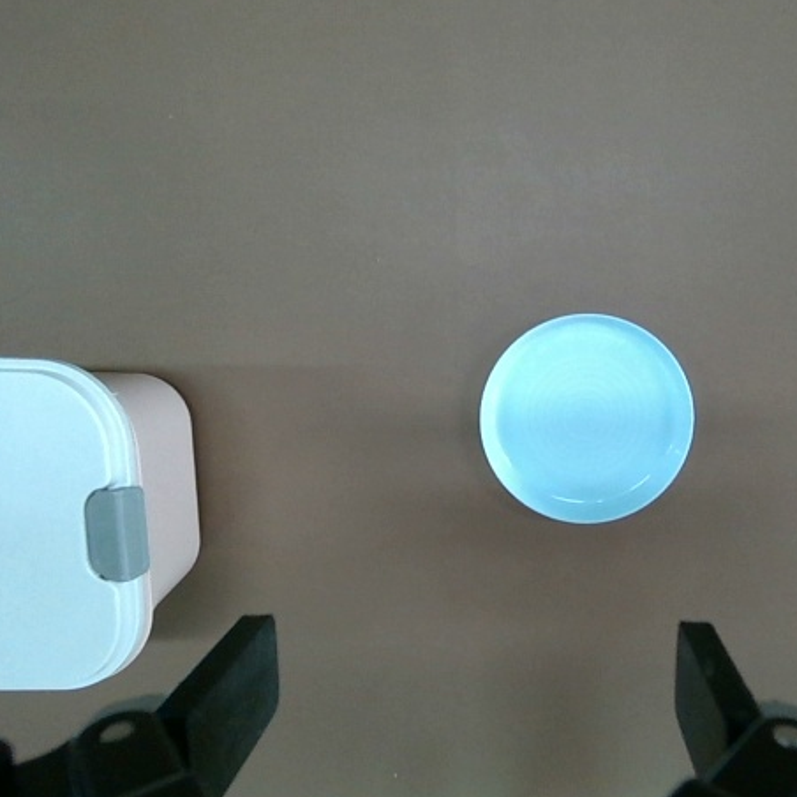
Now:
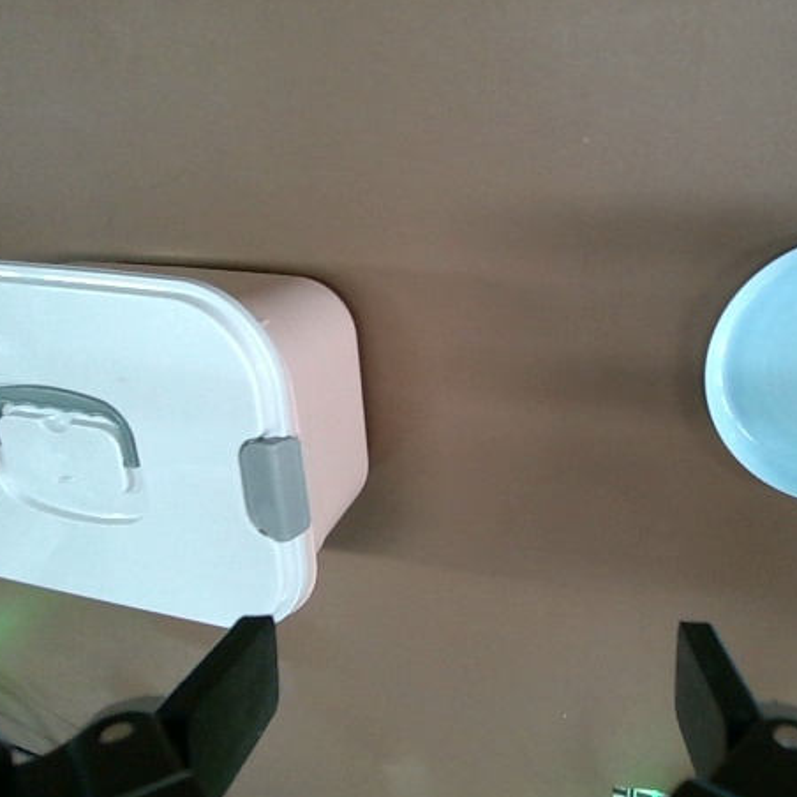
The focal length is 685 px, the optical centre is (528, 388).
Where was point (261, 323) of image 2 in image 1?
[112, 393]
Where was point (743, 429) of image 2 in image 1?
[514, 468]
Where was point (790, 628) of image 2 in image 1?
[575, 642]
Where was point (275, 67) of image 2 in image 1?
[124, 207]
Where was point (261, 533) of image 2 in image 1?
[102, 578]
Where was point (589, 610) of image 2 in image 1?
[409, 657]
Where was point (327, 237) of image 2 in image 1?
[165, 341]
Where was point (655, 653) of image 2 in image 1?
[469, 689]
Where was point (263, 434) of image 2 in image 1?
[109, 485]
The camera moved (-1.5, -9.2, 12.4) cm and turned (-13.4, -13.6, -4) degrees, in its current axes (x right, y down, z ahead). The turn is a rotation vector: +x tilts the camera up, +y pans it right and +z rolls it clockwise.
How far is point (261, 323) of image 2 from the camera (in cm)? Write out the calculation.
In image 1: (112, 393)
Lens distortion: small
Corrected for the turn = (112, 393) rotated by (13.4, 13.6, 4) degrees = (308, 216)
Shift in y = 216 - 323 = -107 px
Pixels from centre = 216 - 388 = -172 px
Depth = (focal length × move down - pixels from centre × move ahead) / shift = (685 × (-9.2) - (-172) × 12.4) / (-107) = (-6302 - (-2132.8)) / (-107) = -4169.2 / (-107) = 39.0 cm
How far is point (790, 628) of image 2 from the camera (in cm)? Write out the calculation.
In image 1: (575, 642)
Lens distortion: small
Corrected for the turn = (575, 642) rotated by (13.4, 13.6, 4) degrees = (725, 486)
Shift in y = 486 - 628 = -142 px
Pixels from centre = 486 - 388 = 98 px
Depth = (focal length × move down - pixels from centre × move ahead) / shift = (685 × (-9.2) - 98 × 12.4) / (-142) = (-6302 - 1215.2) / (-142) = -7517.2 / (-142) = 52.9 cm
